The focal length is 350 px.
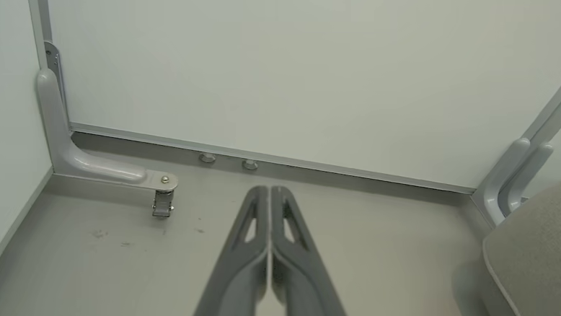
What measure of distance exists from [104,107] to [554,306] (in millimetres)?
814

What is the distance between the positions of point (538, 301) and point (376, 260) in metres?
0.274

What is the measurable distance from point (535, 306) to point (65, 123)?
78.4 cm

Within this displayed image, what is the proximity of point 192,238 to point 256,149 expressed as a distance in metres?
0.236

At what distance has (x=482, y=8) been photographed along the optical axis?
24.58 inches

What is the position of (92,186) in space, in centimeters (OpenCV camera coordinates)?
(-37.3, 5.6, 67.0)

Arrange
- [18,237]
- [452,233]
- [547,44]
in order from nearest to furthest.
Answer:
[18,237] → [547,44] → [452,233]

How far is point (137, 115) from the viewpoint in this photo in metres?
0.683

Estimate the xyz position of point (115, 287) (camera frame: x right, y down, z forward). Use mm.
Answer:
(-262, 206, 528)

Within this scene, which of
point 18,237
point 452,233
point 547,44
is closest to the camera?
point 18,237

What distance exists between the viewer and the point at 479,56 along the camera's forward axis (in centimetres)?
67.7

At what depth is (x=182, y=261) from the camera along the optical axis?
0.599m

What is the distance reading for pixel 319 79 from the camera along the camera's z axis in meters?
0.676

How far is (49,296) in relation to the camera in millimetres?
488

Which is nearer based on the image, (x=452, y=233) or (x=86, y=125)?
(x=86, y=125)

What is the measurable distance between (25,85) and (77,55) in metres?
0.169

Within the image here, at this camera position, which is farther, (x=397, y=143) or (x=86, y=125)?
(x=397, y=143)

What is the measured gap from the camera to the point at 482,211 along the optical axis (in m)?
0.853

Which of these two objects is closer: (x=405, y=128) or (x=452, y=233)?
(x=405, y=128)

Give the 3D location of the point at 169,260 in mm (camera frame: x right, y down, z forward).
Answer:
(-193, 179, 592)

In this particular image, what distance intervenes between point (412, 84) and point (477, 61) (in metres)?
0.123

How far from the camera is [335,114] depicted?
0.725 m

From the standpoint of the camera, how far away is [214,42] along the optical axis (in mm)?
613
